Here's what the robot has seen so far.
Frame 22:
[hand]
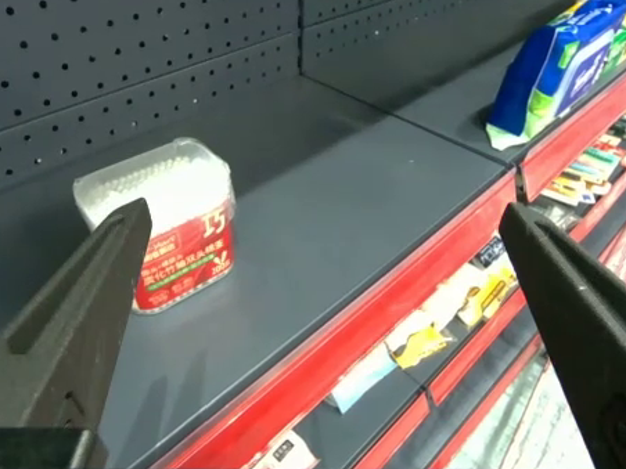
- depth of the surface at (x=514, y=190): 0.45 metres
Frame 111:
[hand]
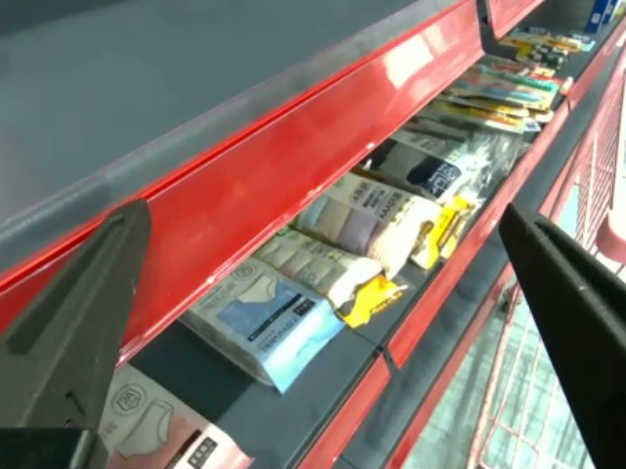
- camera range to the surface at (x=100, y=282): 0.09 metres
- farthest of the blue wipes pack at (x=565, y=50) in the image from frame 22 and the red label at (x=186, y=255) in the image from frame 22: the blue wipes pack
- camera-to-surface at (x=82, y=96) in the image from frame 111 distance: 0.18 metres
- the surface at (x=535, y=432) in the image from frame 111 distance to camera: 1.01 metres
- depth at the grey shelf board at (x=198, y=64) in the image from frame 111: 0.20 metres
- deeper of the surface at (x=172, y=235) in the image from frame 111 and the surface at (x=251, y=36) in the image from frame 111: the surface at (x=251, y=36) in the image from frame 111
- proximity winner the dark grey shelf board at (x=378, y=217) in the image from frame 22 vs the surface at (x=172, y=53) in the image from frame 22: the dark grey shelf board at (x=378, y=217) in the image from frame 22
